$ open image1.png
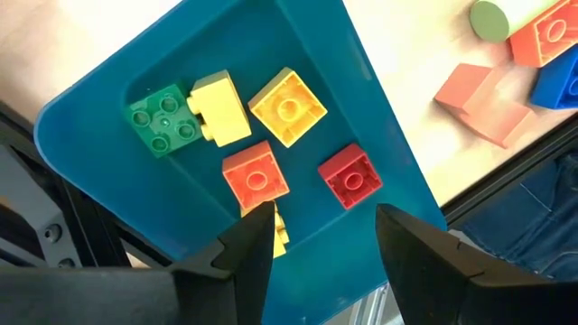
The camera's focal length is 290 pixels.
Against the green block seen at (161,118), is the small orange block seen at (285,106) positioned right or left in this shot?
Right
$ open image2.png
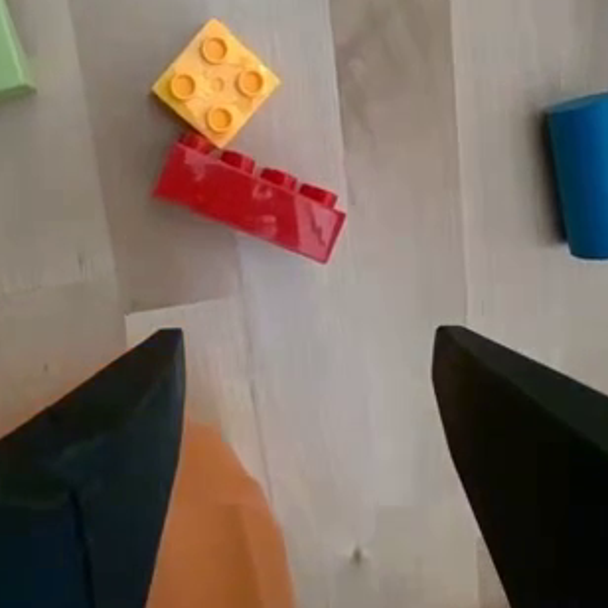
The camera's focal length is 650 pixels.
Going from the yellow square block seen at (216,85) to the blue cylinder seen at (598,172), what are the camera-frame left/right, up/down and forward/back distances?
Right 5.7 in, down 1.0 in and forward 1.0 in
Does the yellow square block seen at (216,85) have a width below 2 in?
Yes
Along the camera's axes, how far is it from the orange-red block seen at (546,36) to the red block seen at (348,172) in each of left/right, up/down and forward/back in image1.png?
Left 4.9 in, down 3.4 in and forward 0.3 in
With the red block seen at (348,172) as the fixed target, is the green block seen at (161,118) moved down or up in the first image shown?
Down
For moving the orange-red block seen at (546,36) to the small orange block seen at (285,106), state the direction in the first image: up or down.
Down
